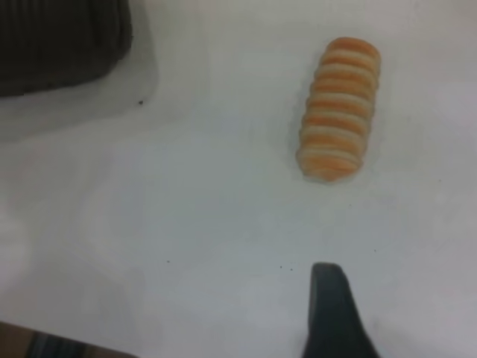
[request] Please work out how wide the bread seen at <340, 104> is. Measure in millimeters. Number only.
[reply] 61
[request] At what distance from the camera does the bread seen at <340, 104> appear? Measure in millimeters. Number only.
[reply] 413
[request] How far does the bread seen at <340, 104> extend at its longest? Measure in millimeters. Number only.
[reply] 140
